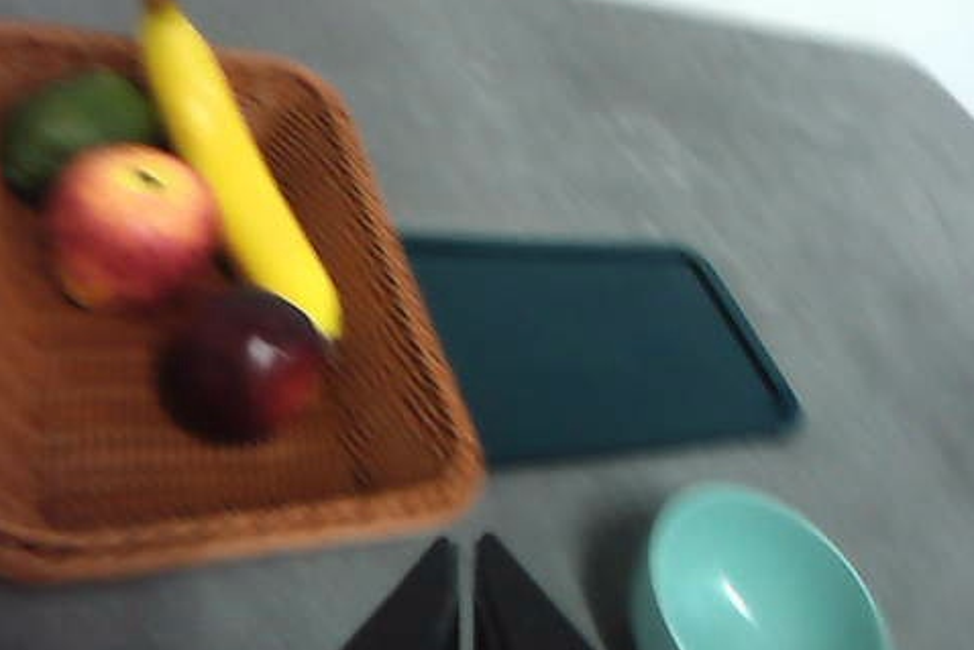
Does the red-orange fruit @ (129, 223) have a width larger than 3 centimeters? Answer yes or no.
Yes.

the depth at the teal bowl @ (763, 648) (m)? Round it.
I'd estimate 0.46 meters.

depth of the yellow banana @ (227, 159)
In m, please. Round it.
About 0.44 meters from the camera.

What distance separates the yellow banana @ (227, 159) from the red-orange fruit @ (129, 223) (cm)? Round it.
Estimated: 8 centimeters.

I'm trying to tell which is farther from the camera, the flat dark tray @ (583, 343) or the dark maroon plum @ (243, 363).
The flat dark tray lies farther out.

